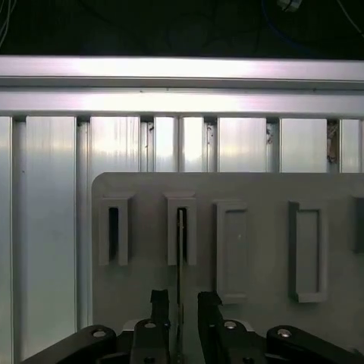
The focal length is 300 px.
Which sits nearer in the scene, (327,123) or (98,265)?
(98,265)

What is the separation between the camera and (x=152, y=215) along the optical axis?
0.179 metres

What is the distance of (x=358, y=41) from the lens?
3.543ft

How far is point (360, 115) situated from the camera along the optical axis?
20.1 cm

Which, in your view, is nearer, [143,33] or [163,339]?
[163,339]

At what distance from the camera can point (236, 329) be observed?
109 millimetres

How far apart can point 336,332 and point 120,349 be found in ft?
0.496

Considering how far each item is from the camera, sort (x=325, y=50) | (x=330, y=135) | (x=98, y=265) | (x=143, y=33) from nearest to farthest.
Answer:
1. (x=98, y=265)
2. (x=330, y=135)
3. (x=143, y=33)
4. (x=325, y=50)

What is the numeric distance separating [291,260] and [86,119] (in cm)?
15.4

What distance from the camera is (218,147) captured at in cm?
19.1

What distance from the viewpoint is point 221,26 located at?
1.018 meters

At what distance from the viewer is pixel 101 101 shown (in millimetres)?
186

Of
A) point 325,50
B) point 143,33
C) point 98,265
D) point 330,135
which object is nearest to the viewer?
point 98,265

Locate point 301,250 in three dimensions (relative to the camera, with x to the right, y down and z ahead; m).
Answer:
(0.070, 0.040, 0.179)

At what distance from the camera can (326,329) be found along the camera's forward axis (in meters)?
0.189

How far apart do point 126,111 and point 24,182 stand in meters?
0.078

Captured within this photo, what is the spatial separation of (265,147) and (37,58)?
0.153 meters

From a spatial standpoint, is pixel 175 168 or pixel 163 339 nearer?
pixel 163 339

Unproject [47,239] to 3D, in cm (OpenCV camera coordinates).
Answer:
(-8.4, 3.6, 18.2)

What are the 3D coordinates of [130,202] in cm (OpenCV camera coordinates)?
(-2.9, 1.2, 16.8)

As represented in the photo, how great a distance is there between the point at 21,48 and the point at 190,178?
103.8 centimetres

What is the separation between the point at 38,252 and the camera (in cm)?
18.1

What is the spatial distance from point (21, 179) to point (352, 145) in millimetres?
213
